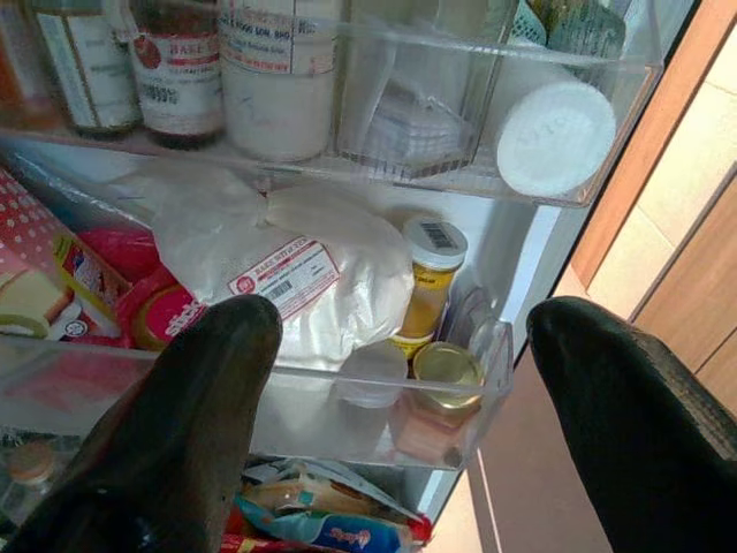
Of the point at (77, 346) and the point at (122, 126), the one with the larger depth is the point at (77, 346).
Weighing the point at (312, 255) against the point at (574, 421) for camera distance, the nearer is the point at (574, 421).
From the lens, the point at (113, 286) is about 12.5in away.
